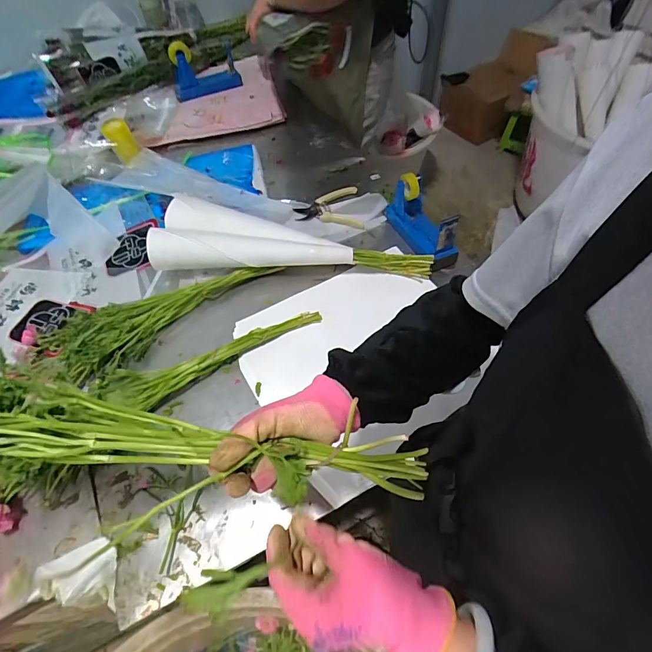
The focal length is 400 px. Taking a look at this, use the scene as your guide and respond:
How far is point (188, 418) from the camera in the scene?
2.174ft

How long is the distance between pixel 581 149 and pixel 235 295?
74.10 inches

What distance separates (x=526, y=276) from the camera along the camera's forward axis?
0.32 metres

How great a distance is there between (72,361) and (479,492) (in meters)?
0.69

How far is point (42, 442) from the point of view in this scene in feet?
1.07

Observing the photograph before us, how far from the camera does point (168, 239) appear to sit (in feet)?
2.58

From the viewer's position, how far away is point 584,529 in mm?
233

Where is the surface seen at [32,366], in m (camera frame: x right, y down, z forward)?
(-0.548, 0.075, 0.743)

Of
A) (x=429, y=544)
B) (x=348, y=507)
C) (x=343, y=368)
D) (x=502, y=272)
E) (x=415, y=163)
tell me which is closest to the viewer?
(x=502, y=272)

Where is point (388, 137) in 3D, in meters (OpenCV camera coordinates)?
(0.278, -0.835, 1.766)

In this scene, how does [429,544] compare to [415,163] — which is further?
[415,163]

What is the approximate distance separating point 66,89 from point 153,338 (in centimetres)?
108.9

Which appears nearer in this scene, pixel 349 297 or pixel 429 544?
pixel 429 544

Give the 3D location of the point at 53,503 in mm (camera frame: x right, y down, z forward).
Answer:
(-410, 267, 600)

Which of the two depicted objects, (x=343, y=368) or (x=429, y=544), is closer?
(x=343, y=368)

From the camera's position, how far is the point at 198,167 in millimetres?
1063

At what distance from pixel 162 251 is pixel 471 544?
0.71 meters

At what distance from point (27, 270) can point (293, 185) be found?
66.0cm

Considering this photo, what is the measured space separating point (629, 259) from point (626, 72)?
2270 millimetres

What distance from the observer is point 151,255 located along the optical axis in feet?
2.60

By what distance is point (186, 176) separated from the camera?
1025 millimetres

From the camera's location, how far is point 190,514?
58.8 centimetres

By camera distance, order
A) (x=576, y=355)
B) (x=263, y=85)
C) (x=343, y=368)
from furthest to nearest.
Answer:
(x=263, y=85), (x=343, y=368), (x=576, y=355)
